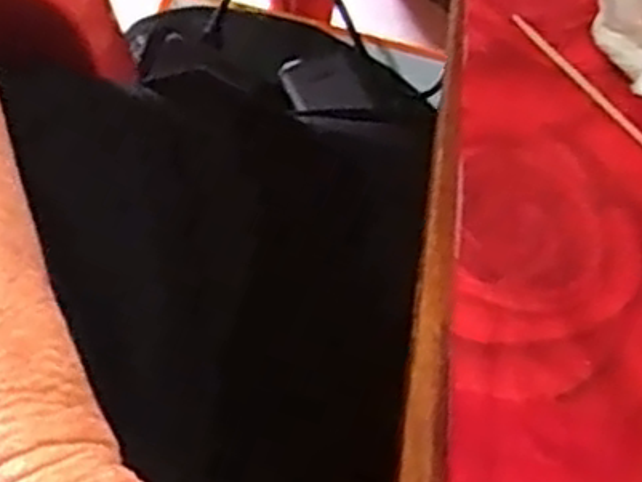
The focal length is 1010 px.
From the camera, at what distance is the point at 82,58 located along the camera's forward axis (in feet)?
1.201

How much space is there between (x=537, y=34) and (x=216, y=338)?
0.172 m

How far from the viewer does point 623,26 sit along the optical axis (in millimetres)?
303

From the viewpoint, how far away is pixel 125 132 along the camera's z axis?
1.237 feet

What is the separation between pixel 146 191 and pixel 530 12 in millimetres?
159

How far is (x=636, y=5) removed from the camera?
11.62 inches

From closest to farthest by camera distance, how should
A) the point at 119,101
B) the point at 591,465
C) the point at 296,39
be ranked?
the point at 591,465 → the point at 119,101 → the point at 296,39

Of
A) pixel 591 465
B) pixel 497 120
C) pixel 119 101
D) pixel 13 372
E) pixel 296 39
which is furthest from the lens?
pixel 296 39

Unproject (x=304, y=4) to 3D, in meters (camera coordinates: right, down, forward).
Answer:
(-0.011, -0.171, 0.727)

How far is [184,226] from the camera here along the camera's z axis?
0.391 m

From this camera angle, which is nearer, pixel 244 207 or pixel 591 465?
pixel 591 465

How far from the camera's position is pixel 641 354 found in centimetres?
28.5

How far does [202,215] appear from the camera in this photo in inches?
15.30

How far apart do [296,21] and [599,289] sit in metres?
0.478

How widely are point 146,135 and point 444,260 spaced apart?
0.140 meters

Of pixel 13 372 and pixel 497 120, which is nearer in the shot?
pixel 13 372

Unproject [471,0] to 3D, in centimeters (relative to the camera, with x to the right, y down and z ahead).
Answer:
(4.7, -7.5, 31.3)

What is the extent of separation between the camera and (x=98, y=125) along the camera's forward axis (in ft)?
1.234

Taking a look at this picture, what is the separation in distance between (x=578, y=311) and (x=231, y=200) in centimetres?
15.0

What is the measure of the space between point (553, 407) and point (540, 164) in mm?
74

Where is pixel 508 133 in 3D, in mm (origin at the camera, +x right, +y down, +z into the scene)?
(56, -32, 303)

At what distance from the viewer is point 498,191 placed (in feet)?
0.972

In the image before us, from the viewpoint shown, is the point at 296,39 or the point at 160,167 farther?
the point at 296,39
